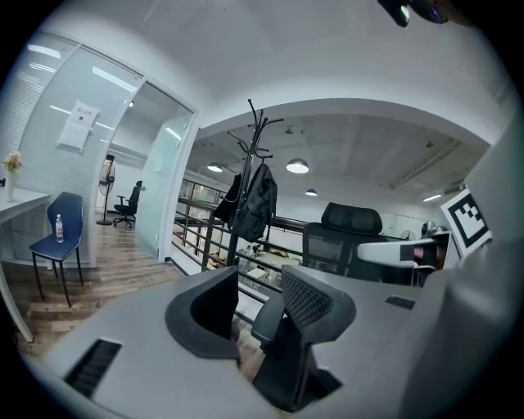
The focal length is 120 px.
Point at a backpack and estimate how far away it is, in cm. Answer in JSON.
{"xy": [257, 211], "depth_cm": 56.7}
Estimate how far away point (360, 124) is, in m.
2.039
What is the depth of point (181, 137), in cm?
148.7
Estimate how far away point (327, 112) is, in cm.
96.3
